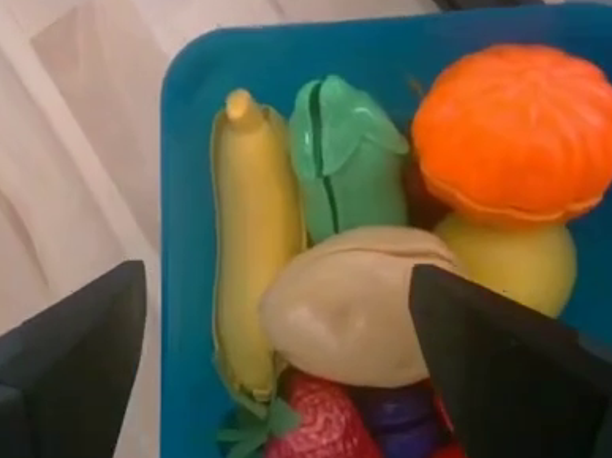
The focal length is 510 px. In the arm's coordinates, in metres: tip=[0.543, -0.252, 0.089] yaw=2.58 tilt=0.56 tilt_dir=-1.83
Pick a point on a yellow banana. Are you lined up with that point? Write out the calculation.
Yellow banana: pixel (253, 226)
Where the gripper would land: (293, 296)
Offset right in the image ≈ -0.013 m
Offset up in the image ≈ 0.020 m
Image right, in the arm's axes = (cos(yaw), sin(yaw)) = (cos(2.58), sin(2.58)) = (-0.846, 0.533)
Image up, in the arm's axes = (-sin(yaw), cos(yaw)) = (-0.533, -0.846)
Move = offset right × image right + offset up × image up = -0.013 × (-0.846, 0.533) + 0.020 × (-0.533, -0.846) = (0.000, -0.024) m
New position = tip + move = (0.543, -0.252) + (0.000, -0.024) = (0.543, -0.276) m
Distance to move = √(0.000² + (-0.024)²) = 0.024 m
Lined up (within 0.02 m)? 0.024 ≥ 0.02, so no
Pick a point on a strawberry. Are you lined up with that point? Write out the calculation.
Strawberry: pixel (324, 431)
Where the gripper would land: (293, 296)
Offset right in the image ≈ 0.007 m
Offset up in the image ≈ -0.035 m
Image right, in the arm's axes = (cos(yaw), sin(yaw)) = (cos(2.58), sin(2.58)) = (-0.846, 0.533)
Image up, in the arm's axes = (-sin(yaw), cos(yaw)) = (-0.533, -0.846)
Move = offset right × image right + offset up × image up = 0.007 × (-0.846, 0.533) + (-0.035) × (-0.533, -0.846) = (0.013, 0.033) m
New position = tip + move = (0.543, -0.252) + (0.013, 0.033) = (0.556, -0.219) m
Distance to move = √(0.013² + 0.033²) = 0.035 m
Lined up (within 0.02 m)? 0.035 ≥ 0.02, so no
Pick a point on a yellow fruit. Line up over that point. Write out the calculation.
Yellow fruit: pixel (516, 267)
Where the gripper would land: (293, 296)
Offset right in the image ≈ 0.058 m
Offset up in the image ≈ 0.008 m
Image right, in the arm's axes = (cos(yaw), sin(yaw)) = (cos(2.58), sin(2.58)) = (-0.846, 0.533)
Image up, in the arm's axes = (-sin(yaw), cos(yaw)) = (-0.533, -0.846)
Move = offset right × image right + offset up × image up = 0.058 × (-0.846, 0.533) + 0.008 × (-0.533, -0.846) = (-0.053, 0.024) m
New position = tip + move = (0.543, -0.252) + (-0.053, 0.024) = (0.490, -0.228) m
Distance to move = √((-0.053)² + 0.024²) = 0.058 m
Already lined up (within 0.02 m)? 0.058 ≥ 0.02, so no
